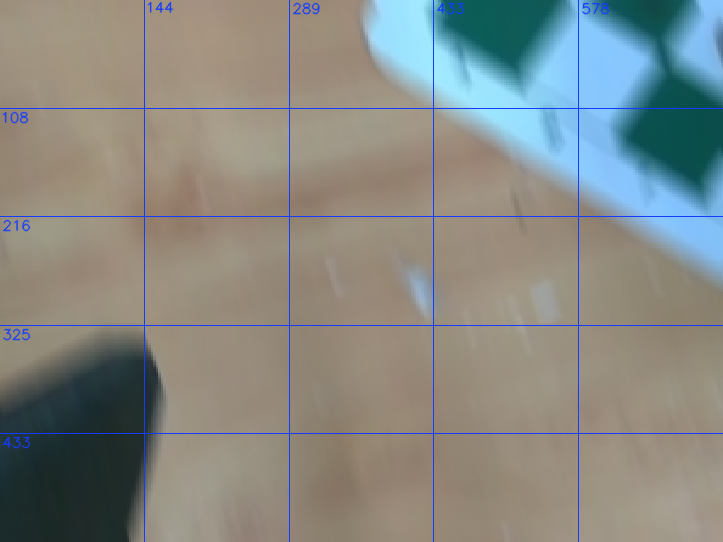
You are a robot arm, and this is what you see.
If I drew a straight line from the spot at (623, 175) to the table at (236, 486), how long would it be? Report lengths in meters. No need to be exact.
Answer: around 0.17 metres
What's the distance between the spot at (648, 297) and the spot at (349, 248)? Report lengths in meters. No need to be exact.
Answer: around 0.10 metres
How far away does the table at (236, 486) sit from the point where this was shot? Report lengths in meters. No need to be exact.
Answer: around 0.35 metres
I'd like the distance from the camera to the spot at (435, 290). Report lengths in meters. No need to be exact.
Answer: around 0.35 metres
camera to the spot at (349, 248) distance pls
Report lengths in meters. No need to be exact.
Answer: around 0.36 metres
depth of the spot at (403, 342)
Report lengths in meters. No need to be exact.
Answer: around 0.35 metres
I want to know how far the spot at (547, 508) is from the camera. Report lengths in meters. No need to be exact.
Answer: around 0.34 metres
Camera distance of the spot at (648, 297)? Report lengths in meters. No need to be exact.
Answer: around 0.35 metres
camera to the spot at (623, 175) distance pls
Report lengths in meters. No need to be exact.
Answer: around 0.36 metres
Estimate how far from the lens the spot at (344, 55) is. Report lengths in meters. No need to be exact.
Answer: around 0.36 metres
